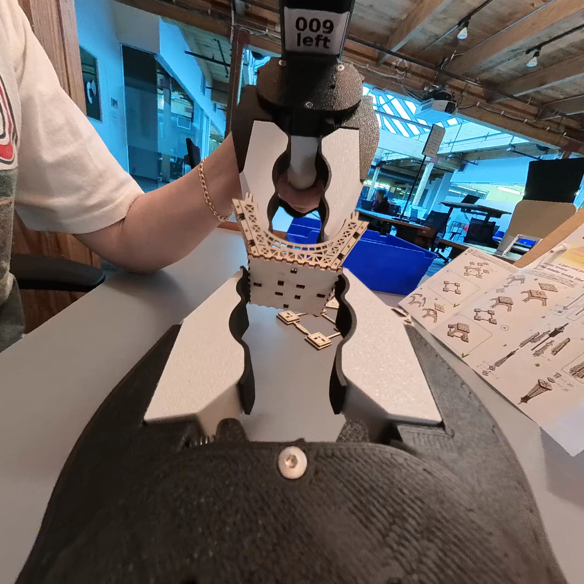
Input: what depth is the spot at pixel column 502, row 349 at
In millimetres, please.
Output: 316 millimetres
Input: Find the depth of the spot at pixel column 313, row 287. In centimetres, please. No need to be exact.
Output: 13 centimetres
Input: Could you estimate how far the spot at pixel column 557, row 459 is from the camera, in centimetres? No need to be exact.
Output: 22 centimetres
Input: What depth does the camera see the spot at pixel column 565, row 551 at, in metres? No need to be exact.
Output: 0.15 metres
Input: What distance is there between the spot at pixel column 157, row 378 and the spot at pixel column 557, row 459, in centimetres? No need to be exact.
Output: 34 centimetres
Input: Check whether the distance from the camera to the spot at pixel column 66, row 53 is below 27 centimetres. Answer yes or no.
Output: no
